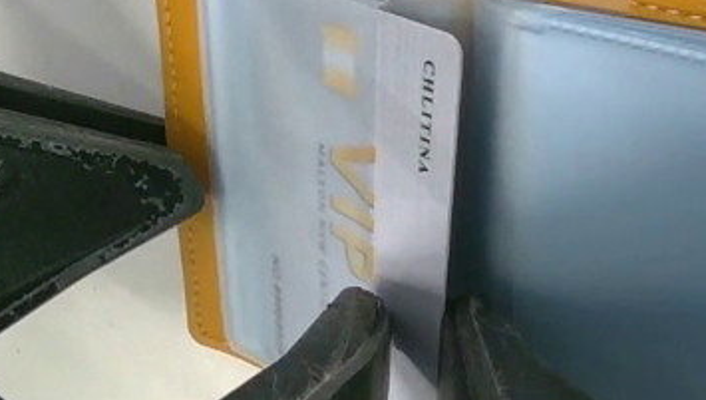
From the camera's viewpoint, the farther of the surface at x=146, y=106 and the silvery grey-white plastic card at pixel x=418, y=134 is the surface at x=146, y=106.
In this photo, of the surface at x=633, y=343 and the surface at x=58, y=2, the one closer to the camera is the surface at x=633, y=343.
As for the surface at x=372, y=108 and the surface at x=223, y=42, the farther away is the surface at x=223, y=42.
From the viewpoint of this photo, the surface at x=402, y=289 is 14.5 cm away.
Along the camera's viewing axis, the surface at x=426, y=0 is 13.4 cm out.
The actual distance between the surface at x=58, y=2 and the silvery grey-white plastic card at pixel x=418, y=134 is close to 12.3 cm.
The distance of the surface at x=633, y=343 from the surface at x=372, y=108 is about 5.8 cm.
